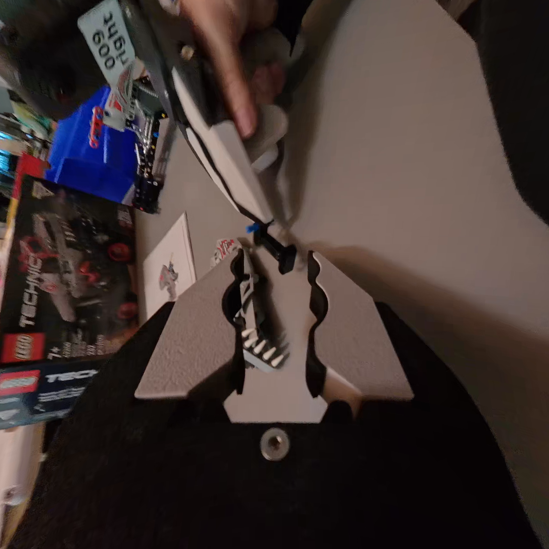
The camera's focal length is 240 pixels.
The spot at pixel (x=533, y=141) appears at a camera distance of 9 cm.
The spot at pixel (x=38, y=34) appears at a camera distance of 14 cm.
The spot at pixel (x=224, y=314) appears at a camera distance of 9 cm.
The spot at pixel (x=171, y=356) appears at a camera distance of 7 cm.
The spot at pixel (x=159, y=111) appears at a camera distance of 35 cm.
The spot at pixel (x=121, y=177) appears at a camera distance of 45 cm.
